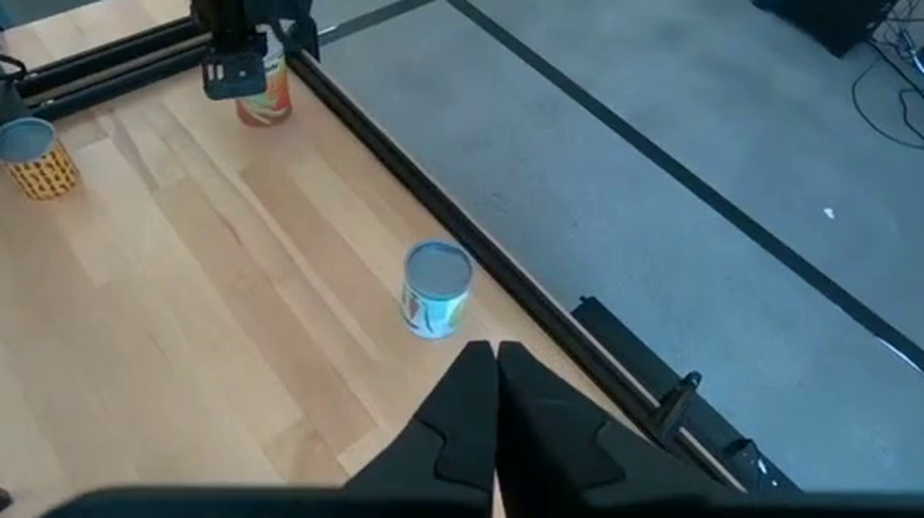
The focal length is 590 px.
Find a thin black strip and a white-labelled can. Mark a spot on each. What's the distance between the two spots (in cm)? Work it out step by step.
Thin black strip: at (820, 281), depth ≈ 180.1 cm
White-labelled can: at (439, 265), depth ≈ 55.1 cm
Gap in the image plane ≈ 119.3 cm
Depth gap = 180.1 − 55.1 = 125.0 cm
Total distance = √(gap in the image plane² + depth gap²) = √(119.3² + 125.0²) = 172.8 cm
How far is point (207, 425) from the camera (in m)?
0.530
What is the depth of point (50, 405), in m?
0.527
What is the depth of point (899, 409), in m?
1.596
